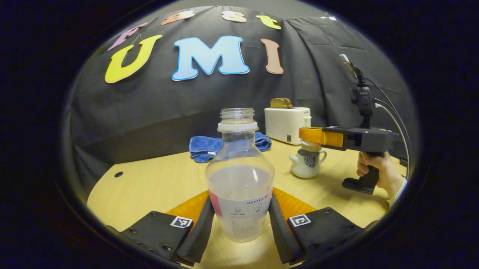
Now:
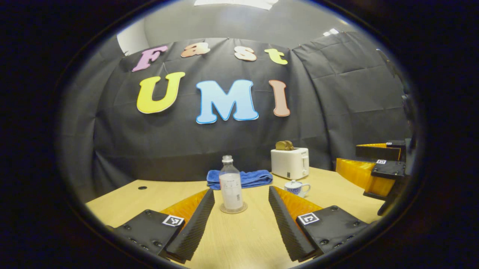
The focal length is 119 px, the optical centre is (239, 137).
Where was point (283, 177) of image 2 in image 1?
[282, 141]
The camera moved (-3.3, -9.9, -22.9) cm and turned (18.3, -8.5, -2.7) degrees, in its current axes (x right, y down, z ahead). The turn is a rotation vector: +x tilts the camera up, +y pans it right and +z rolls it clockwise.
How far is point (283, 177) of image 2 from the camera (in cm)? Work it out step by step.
Same point in image 1: (282, 141)
Lens distortion: too large to triangulate
Estimated depth ≈ 61.2 cm
